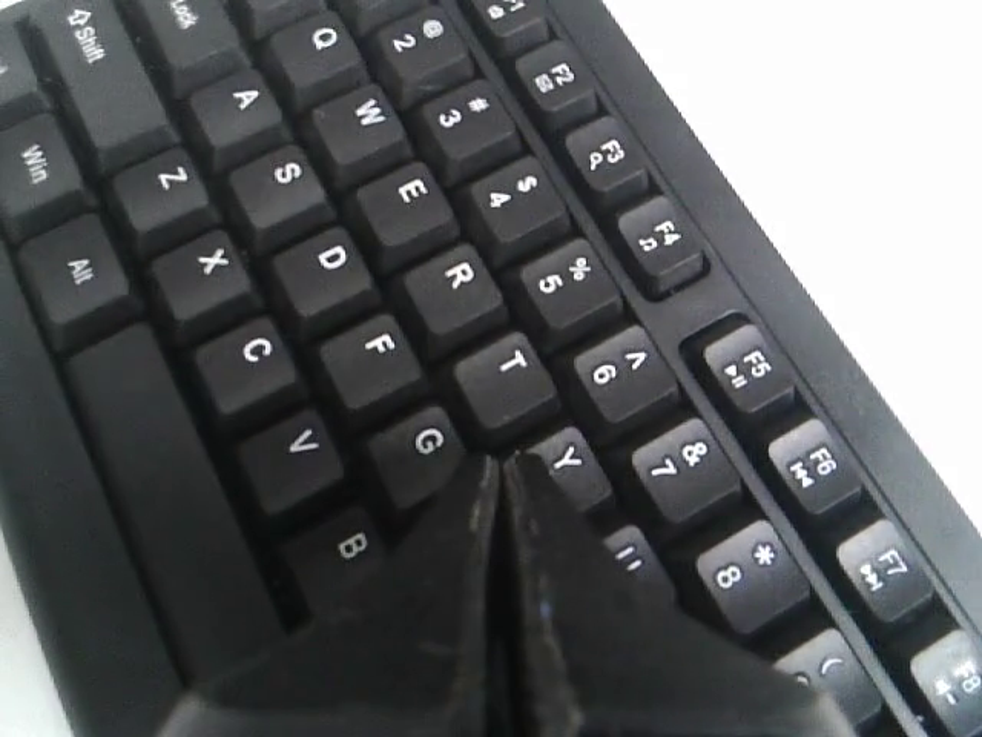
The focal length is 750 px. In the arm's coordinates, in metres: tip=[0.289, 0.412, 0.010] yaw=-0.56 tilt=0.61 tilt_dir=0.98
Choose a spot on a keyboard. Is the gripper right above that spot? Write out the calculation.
Keyboard: pixel (335, 249)
Going straight down, the gripper lands at: (498, 549)
Error right in the image ≈ -0.030 m
Error up in the image ≈ 0.051 m
Image right, in the arm's axes = (cos(yaw), sin(yaw)) = (cos(-0.56), sin(-0.56)) = (0.847, -0.531)
Image up, in the arm's axes = (-sin(yaw), cos(yaw)) = (0.531, 0.847)
Move = error right · image right + error up · image up = -0.030 · (0.847, -0.531) + 0.051 · (0.531, 0.847) = (0.002, 0.059) m
Goal = tip + move = (0.289, 0.412) + (0.002, 0.059) = (0.291, 0.471) m
Distance to move = √(0.002² + 0.059²) = 0.059 m
Lined up (within 0.02 m)? 0.059 ≥ 0.02, so no
